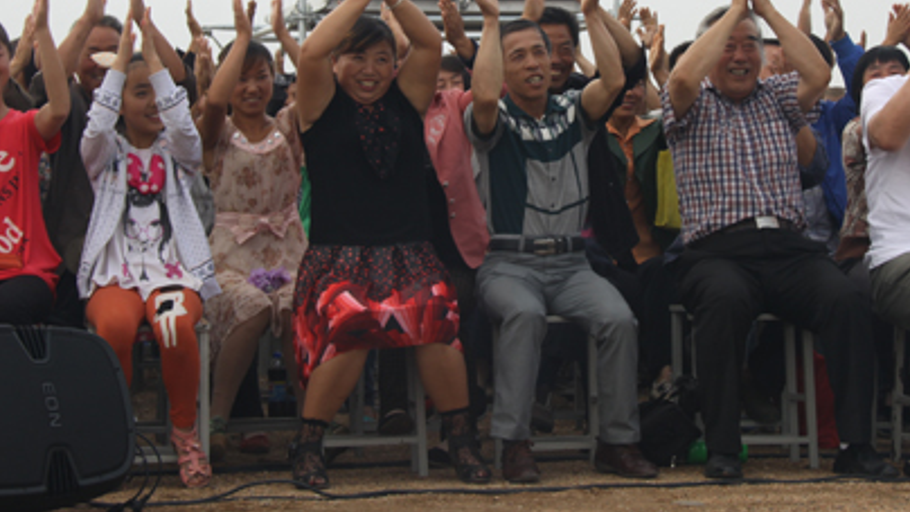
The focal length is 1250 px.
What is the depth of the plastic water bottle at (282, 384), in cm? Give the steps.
Edge pixels: (278, 352), (278, 417)
Physical size ~ 28.6 cm
Size in pixels = 417 - 352 = 65 px
Depth = focal length * physical size / size in pixels = 1250 * 28.6 / 65 = 550.0 cm
